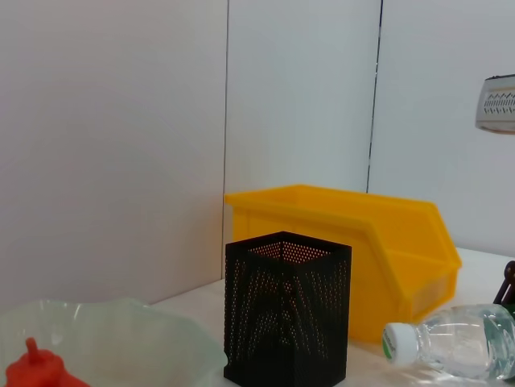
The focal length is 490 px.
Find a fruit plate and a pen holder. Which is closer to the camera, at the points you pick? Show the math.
Fruit plate: pixel (146, 330), depth: about 37.9 cm
Pen holder: pixel (287, 318), depth: about 33.9 cm
Comparison: 33.9 < 37.9
Closer: pen holder
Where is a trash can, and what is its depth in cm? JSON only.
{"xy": [354, 234], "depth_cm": 44.0}
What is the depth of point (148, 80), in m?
0.494
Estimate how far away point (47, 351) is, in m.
0.283
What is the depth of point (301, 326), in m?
0.341
